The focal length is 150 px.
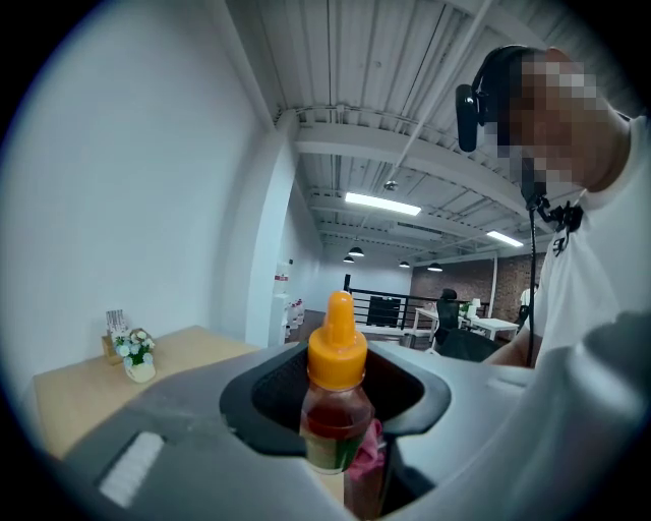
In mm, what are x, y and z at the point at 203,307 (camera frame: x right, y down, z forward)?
(-909, 327, 920)

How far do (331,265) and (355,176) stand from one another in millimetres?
2583

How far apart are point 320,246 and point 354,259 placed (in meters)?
1.05

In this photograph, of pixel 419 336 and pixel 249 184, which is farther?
pixel 419 336

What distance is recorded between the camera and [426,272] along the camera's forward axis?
4481 mm

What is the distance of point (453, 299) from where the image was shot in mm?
2054

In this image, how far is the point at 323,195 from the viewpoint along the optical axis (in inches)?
125.95

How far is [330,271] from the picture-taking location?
14.561ft

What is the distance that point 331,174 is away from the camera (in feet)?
8.08

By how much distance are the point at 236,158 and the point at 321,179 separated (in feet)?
6.27

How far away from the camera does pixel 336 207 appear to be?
3185 millimetres

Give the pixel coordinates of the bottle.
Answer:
(335, 402)

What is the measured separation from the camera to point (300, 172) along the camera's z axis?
233.5 centimetres

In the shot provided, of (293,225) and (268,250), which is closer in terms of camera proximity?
(268,250)

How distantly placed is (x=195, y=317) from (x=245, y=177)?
121.0 cm

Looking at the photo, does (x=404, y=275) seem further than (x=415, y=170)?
Yes

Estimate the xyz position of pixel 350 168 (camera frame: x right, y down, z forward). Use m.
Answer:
(0.347, -1.523, 2.235)

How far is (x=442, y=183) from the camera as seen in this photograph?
200.1 cm
